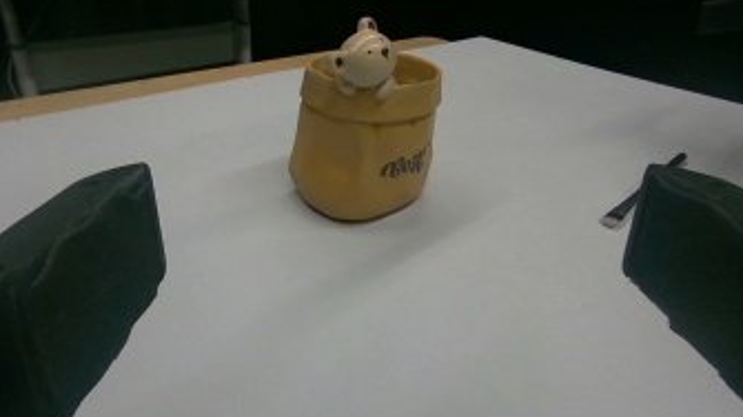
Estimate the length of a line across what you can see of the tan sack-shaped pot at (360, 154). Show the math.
True size ≈ 7.4 cm
Opposite edges: (298, 126), (430, 145)
Size in the image = √((430 - 298)² + (145 - 126)²) = 133 px
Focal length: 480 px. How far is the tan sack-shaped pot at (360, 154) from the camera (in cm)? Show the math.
Depth = focal length × true size / size in the image = 480 × 7.4 / 133 = 26.7 cm
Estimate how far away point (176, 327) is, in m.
0.199
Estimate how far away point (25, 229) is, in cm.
6.3
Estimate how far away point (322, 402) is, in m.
0.174
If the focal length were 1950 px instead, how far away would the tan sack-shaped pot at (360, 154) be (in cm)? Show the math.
Depth = focal length × true size / size in the image = 1950 × 7.4 / 133 = 108.5 cm
